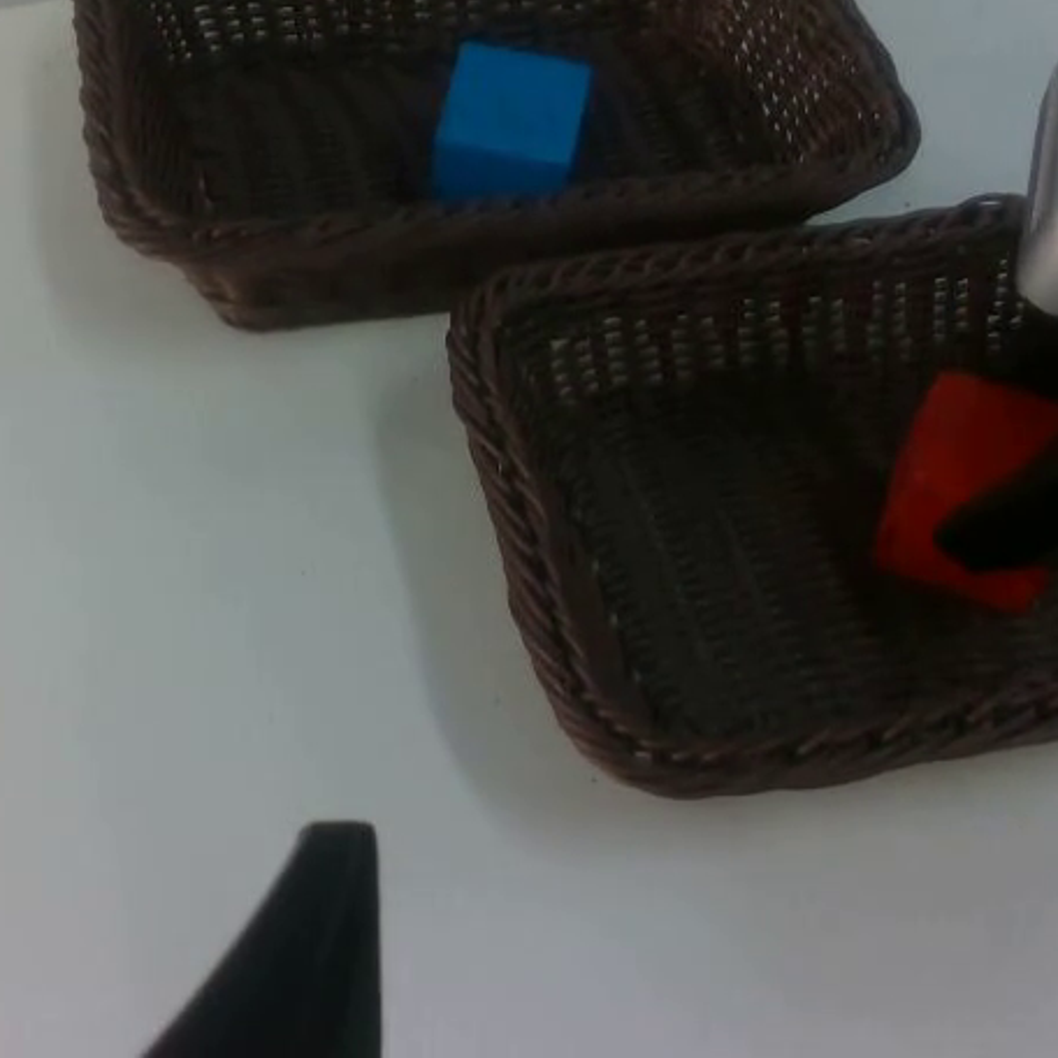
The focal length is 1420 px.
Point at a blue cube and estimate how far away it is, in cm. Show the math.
Position in the image: (513, 107)
Edges: (442, 117), (577, 143)
Apparent span = √((577 − 442)² + (143 − 117)²) = 137 px
True span ≈ 4.8 cm
Depth = focal length × true span / apparent span = 1420 × 4.8 / 137 = 49.8 cm
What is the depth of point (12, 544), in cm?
47.4
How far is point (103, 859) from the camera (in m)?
0.41
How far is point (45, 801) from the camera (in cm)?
42.2
